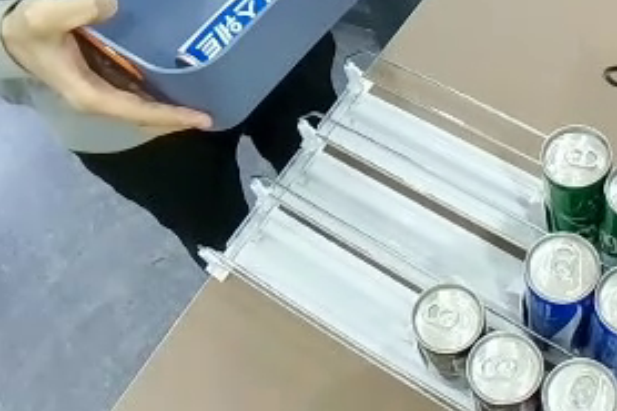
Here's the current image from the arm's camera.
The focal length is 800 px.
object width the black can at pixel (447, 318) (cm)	4.6
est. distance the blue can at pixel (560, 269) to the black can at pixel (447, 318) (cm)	8.5
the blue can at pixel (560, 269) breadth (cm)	4.6
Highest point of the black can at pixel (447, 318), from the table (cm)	12.3
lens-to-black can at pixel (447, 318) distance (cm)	54.6
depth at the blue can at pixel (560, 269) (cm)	52.9
